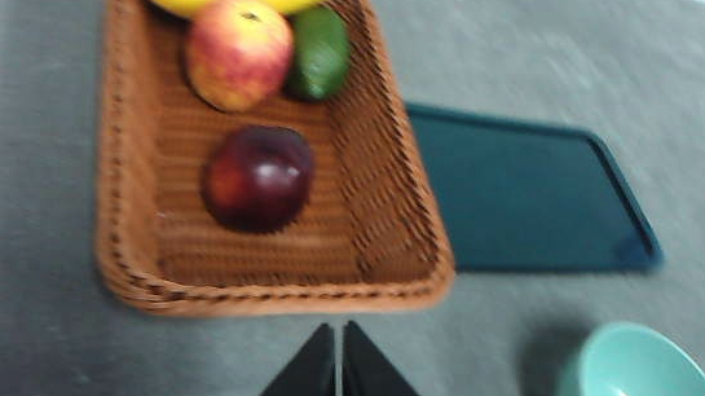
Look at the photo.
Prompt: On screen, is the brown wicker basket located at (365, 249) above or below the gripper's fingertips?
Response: In the shot, the brown wicker basket located at (365, 249) is above the gripper's fingertips.

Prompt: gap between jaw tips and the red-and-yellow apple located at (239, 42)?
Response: Distance from the claw tips to the red-and-yellow apple located at (239, 42) is estimated at 28.2 centimeters.

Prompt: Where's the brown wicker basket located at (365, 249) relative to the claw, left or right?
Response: To grasp the brown wicker basket located at (365, 249), the jaws have to slide right.

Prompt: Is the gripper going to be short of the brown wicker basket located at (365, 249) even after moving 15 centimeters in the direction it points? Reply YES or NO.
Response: YES

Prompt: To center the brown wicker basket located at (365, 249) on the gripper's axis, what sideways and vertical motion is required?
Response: The alignment correction needed for the brown wicker basket located at (365, 249) in gripper coordinates is 1.6 centimeters to the right and 9.6 centimeters down.

